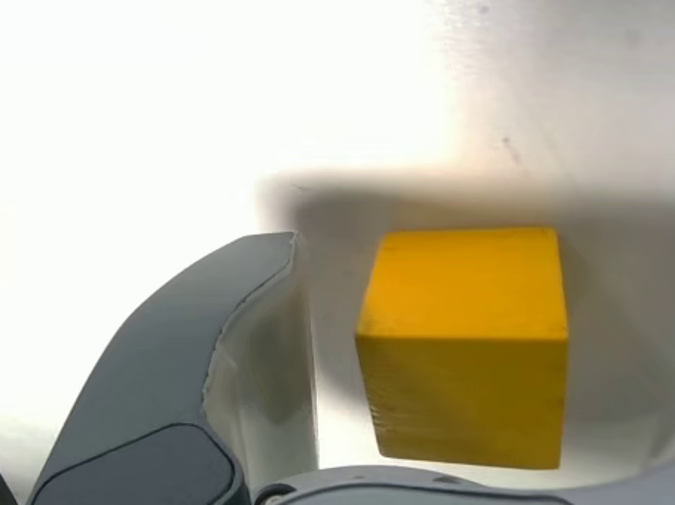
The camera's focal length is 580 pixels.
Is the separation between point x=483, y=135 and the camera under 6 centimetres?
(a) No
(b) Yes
(a)
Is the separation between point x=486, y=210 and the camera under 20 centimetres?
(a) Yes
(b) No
(a)
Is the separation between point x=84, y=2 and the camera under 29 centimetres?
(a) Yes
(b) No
(a)
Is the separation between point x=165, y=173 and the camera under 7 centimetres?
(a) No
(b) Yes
(a)
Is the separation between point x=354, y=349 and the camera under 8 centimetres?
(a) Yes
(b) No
(b)
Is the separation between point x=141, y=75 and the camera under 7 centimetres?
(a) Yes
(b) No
(b)
